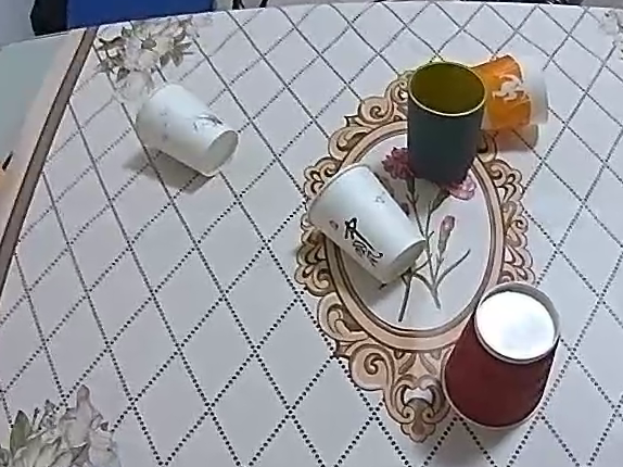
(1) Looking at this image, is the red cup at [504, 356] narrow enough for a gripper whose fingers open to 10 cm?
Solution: yep
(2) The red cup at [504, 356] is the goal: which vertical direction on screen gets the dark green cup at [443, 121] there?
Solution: down
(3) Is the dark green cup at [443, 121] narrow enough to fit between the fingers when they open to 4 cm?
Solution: nope
